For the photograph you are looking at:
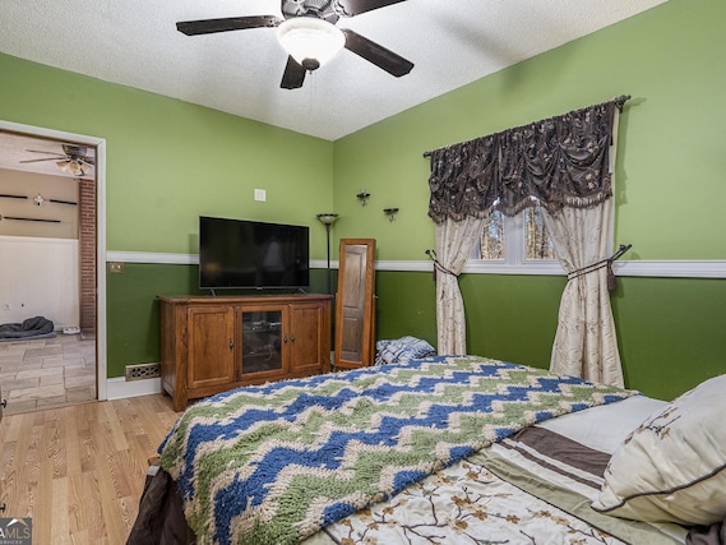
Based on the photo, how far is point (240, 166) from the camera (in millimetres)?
4048

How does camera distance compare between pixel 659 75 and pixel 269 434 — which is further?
pixel 659 75

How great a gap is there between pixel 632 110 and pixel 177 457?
293 centimetres

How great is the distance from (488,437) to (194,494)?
849 mm

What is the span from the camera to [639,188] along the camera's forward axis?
238 centimetres

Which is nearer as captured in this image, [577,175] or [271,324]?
[577,175]

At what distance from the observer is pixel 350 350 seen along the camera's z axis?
13.3ft

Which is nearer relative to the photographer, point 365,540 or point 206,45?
point 365,540

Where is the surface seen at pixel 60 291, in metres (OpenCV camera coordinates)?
(-5.19, 0.33, 6.78)

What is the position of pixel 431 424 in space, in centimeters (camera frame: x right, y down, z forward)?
(22, 48, 127)

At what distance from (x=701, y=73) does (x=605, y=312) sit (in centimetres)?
138

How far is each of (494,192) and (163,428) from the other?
294 cm

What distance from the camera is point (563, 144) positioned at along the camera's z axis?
262 centimetres

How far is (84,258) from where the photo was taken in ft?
22.5

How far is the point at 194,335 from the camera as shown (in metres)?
3.16

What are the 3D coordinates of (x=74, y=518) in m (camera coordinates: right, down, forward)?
(-1.30, 1.11, 1.78)

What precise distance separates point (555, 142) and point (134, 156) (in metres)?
3.36

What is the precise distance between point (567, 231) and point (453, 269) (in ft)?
3.14

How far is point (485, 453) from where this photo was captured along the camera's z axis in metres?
1.10

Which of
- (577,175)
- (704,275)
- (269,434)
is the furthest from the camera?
(577,175)

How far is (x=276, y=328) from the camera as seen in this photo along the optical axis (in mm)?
3634

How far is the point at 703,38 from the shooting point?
2158 millimetres

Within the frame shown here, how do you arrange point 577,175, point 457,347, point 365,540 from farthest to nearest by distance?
point 457,347 → point 577,175 → point 365,540
